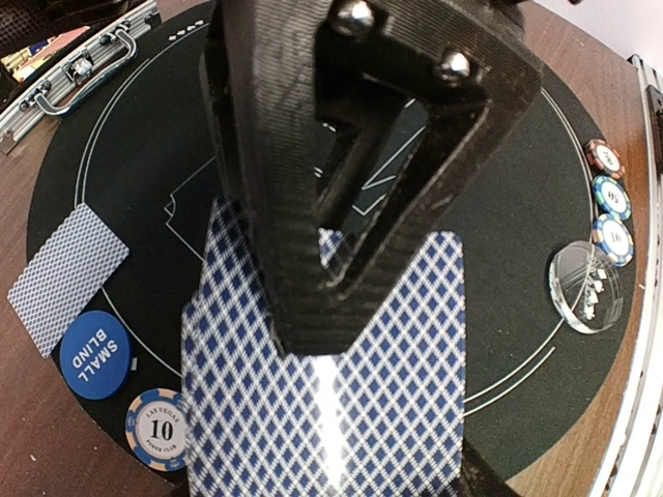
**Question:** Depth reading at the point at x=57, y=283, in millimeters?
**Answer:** around 164 mm

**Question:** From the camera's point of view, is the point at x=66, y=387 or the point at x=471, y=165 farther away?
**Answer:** the point at x=66, y=387

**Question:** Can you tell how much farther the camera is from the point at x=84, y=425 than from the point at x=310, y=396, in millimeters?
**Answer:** around 73 mm

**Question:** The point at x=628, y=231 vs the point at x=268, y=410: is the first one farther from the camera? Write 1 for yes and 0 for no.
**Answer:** 1

